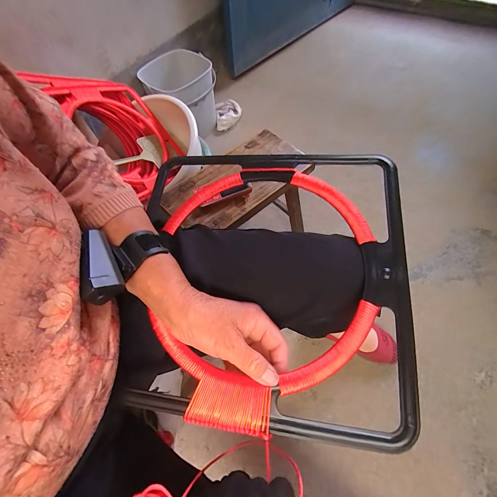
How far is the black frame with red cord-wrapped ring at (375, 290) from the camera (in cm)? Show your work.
Endpoints: (271, 154), (273, 434)
Actual span: about 33.2 cm
Span in the image = sqrt((273 - 271)^2 + (434 - 154)^2) = 280 px
Focal length: about 270 px
Distance = focal length * actual span / span in the image = 270 * 33.2 / 280 = 32.0 cm
